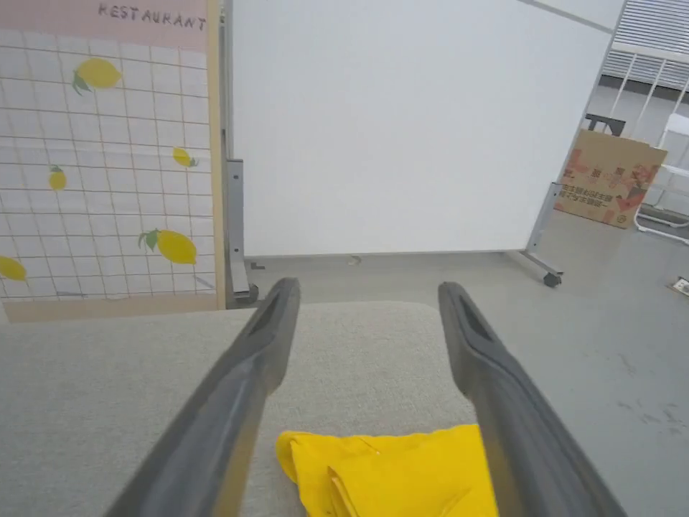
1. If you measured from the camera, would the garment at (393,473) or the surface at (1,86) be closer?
The garment at (393,473)
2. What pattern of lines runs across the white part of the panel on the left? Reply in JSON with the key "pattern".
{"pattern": "grid"}
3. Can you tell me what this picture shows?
A gripper's two grey fingers reach over a grey surface towards a piece of yellow fabric, with a decorated panel, a large white board on wheels and a cardboard box in the background.
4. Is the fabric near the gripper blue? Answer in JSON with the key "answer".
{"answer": "no"}
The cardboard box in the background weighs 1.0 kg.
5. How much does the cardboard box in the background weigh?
The cardboard box weighs 1.0 kg.
